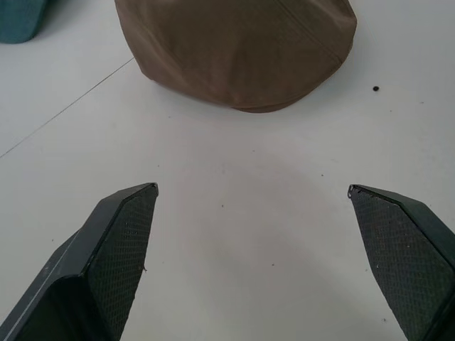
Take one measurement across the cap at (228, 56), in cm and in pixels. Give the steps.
Actual size ≈ 21.0 cm
Endpoints: (134, 56), (347, 56)
Size in the image = 347 − 134 = 213 px
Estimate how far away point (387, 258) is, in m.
0.081
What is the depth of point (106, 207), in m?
0.075
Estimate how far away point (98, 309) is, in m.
0.061
